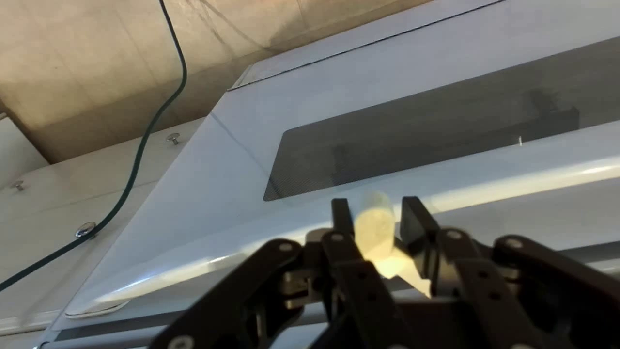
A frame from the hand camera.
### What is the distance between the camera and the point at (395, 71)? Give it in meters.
0.50 m

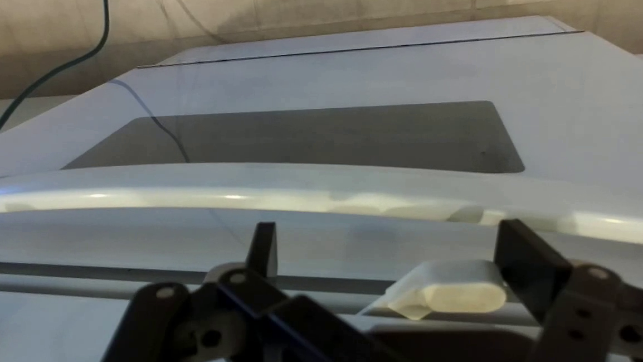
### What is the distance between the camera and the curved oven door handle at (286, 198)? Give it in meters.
0.20 m

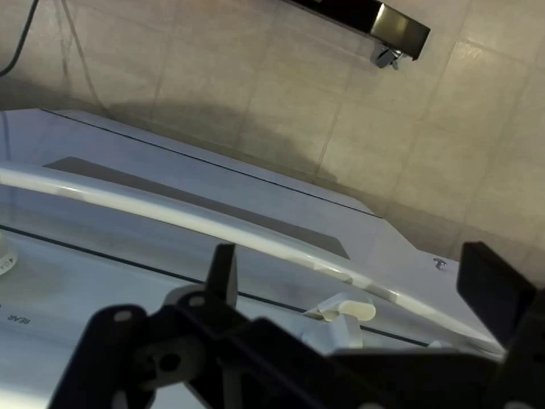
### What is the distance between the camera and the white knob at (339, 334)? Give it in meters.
0.29 m

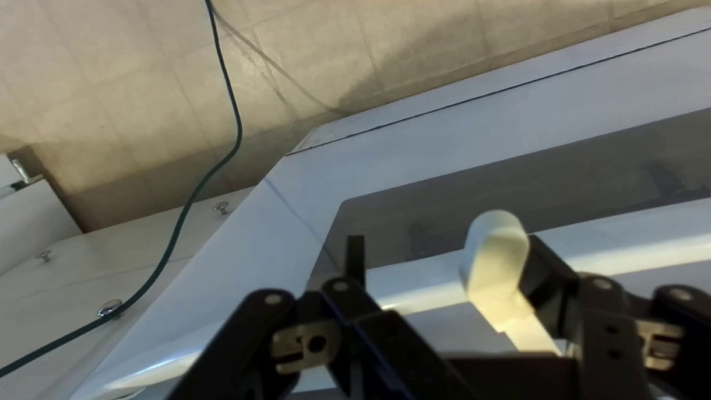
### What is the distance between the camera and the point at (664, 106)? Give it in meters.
0.41 m

